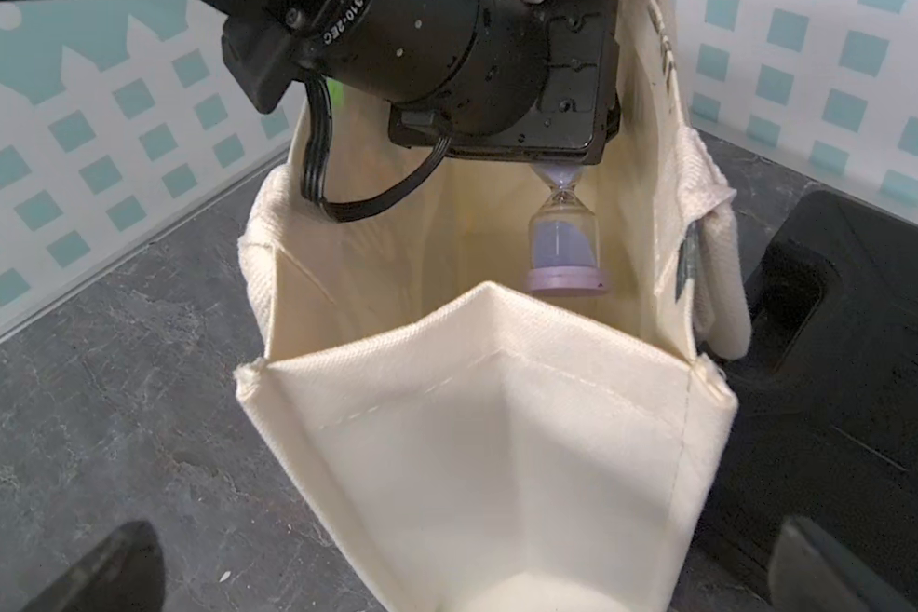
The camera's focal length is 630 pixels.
What's the remaining forward stroke to the bag @ (491, 449)? (in inches) No need to be exact. Format: JSON
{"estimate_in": 3}

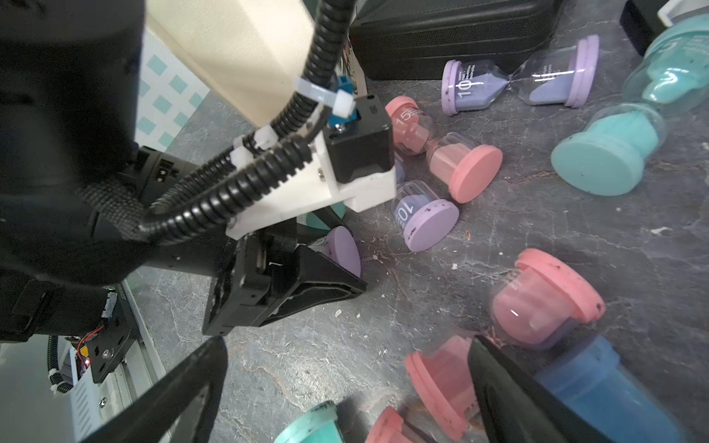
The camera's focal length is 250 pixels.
What's the remaining forward stroke to the black case @ (441, 34)? (in inches) No need to be exact. Format: JSON
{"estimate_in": 8}

